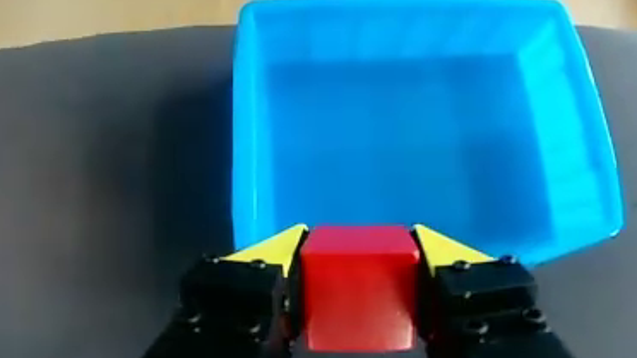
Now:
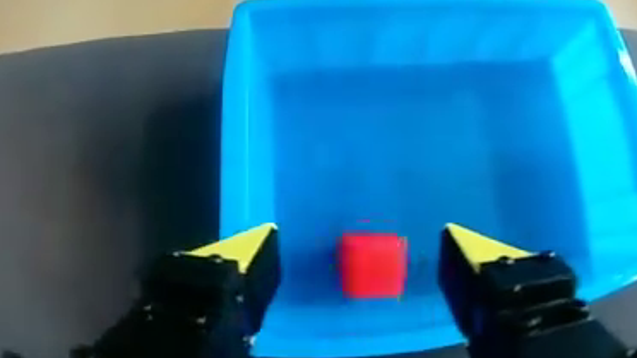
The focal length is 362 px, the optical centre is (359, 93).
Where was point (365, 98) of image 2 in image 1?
[352, 90]
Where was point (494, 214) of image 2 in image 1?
[465, 199]
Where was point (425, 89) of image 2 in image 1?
[404, 83]
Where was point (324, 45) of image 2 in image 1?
[316, 44]
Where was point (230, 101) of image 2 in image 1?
[239, 93]
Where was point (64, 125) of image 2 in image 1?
[74, 118]
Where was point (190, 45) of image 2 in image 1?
[193, 43]
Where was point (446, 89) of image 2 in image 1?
[422, 83]
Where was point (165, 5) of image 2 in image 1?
[152, 1]
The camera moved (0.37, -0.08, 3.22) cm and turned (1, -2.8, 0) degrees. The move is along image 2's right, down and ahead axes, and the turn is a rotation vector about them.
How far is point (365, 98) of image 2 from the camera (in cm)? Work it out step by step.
Same point in image 1: (352, 90)
Lens distortion: small
Without the rotation = (352, 90) rotated by (-1, 2.8, 0) degrees = (370, 96)
Disparity in x = 370 - 365 = 5 px, too small to triangulate
Depth ≈ 22.8 cm
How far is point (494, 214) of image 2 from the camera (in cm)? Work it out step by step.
Same point in image 1: (465, 199)
Lens distortion: too large to triangulate
Depth ≈ 20.4 cm
